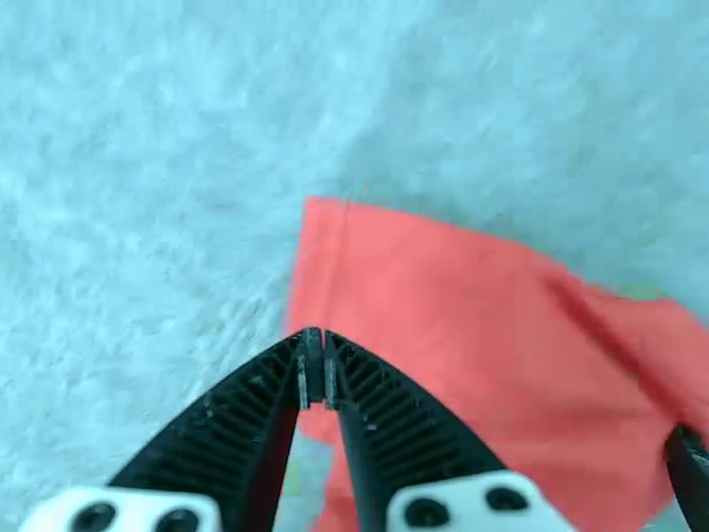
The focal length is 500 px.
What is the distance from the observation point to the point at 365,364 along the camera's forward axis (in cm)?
11.4

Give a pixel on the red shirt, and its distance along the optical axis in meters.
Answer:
(464, 356), 0.227 meters

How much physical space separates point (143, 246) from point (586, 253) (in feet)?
0.752

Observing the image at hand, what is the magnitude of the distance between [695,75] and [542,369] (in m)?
0.177

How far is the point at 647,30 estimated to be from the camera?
25.7 cm

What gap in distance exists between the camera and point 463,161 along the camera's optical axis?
0.258 meters

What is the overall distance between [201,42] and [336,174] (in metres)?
0.091

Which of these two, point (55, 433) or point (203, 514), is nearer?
point (203, 514)

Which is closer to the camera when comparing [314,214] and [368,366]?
[368,366]

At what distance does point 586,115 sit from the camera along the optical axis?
26.0 centimetres

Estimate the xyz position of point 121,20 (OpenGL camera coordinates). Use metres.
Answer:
(-0.106, 0.116, -0.243)

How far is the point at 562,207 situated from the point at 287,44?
163mm

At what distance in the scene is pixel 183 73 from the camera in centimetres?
24.7

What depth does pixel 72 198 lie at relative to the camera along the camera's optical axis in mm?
249

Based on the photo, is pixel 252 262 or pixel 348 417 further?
pixel 252 262

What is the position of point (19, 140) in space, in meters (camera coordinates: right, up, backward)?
(-0.157, 0.059, -0.245)

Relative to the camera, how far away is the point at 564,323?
0.738 ft

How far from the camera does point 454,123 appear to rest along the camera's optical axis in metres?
0.256
